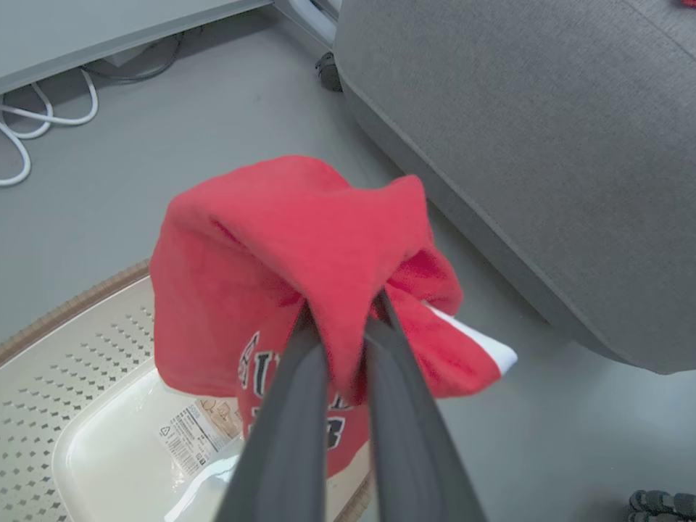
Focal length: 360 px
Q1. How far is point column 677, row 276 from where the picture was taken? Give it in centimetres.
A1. 27.2 cm

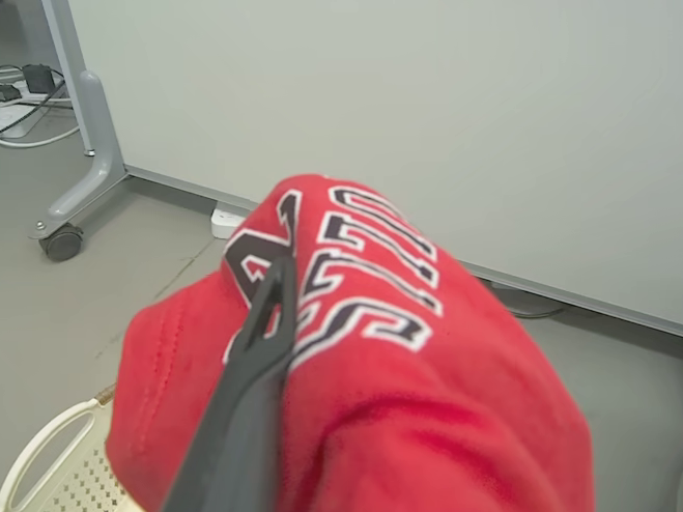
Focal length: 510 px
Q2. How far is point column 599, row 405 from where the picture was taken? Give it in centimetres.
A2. 66.3 cm

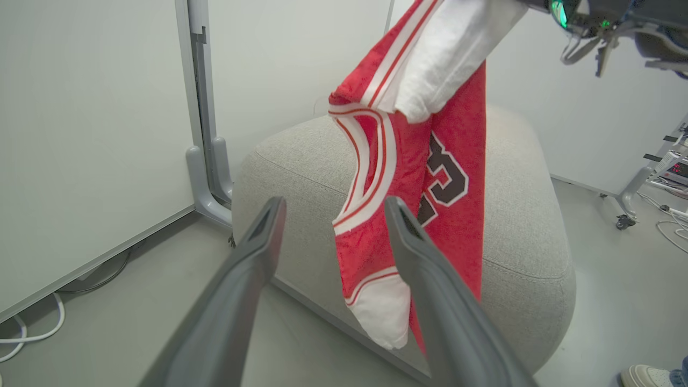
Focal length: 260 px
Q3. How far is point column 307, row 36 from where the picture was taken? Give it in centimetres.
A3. 85.3 cm

